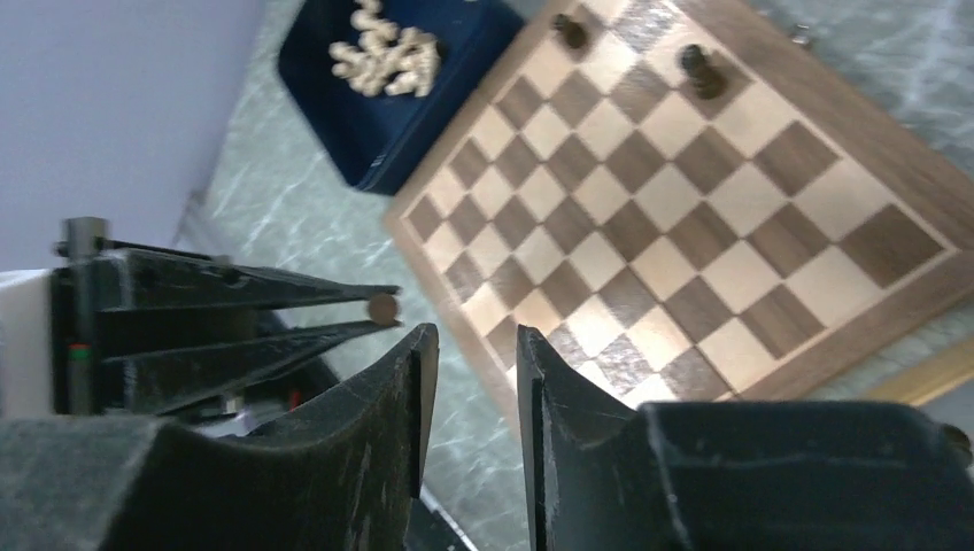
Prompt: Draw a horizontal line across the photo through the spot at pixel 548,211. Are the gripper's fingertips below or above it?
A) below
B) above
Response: A

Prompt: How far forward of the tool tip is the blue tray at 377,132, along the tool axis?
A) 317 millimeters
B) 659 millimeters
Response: A

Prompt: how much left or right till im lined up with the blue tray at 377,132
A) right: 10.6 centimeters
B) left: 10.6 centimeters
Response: B

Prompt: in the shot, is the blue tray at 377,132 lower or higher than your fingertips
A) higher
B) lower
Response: A

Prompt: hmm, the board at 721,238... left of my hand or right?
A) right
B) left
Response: A

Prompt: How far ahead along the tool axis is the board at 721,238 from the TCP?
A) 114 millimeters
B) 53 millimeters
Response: A

